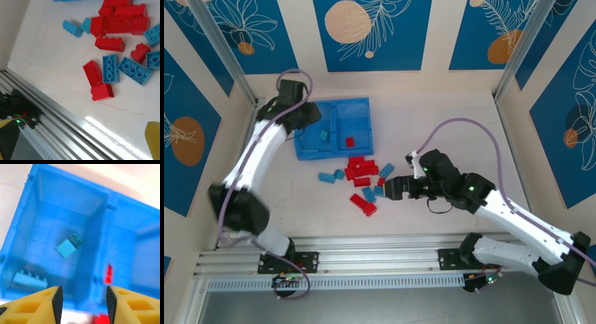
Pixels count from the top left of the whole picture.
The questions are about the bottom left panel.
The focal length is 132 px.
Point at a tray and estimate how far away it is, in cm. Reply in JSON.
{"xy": [22, 227], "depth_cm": 22.6}
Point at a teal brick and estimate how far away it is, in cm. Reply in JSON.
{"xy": [69, 247], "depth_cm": 28.6}
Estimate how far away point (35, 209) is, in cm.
28.7
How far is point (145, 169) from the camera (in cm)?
36.2
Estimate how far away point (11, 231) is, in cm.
19.0
